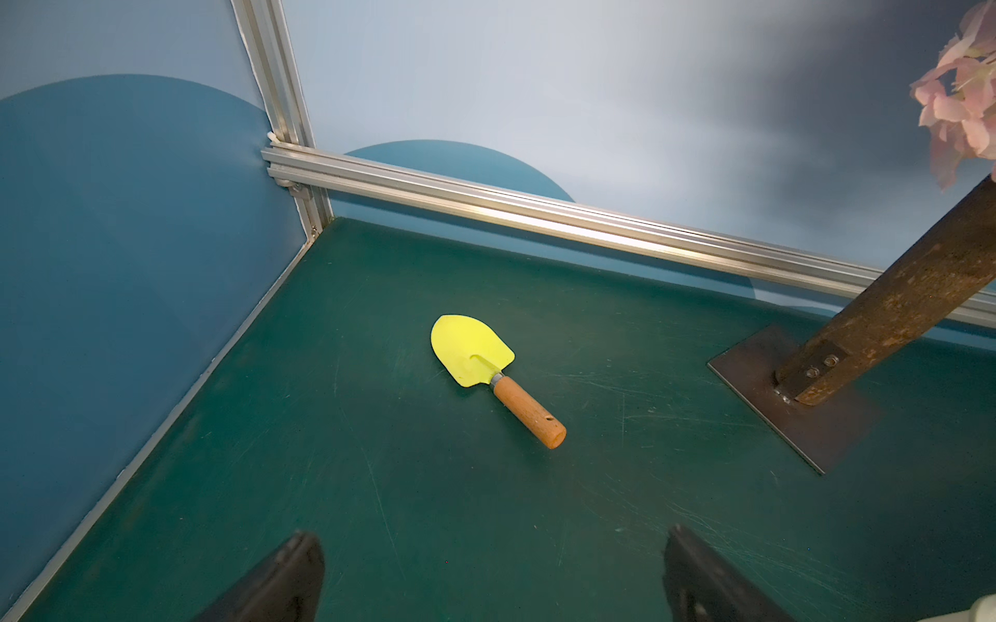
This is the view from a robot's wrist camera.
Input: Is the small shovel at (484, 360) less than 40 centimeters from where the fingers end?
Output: Yes
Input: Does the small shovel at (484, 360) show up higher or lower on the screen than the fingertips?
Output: Higher
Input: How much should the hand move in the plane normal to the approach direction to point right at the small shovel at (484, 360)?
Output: 0.8 centimeters left, then 10.0 centimeters down
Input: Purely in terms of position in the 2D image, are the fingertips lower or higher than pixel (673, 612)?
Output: Higher
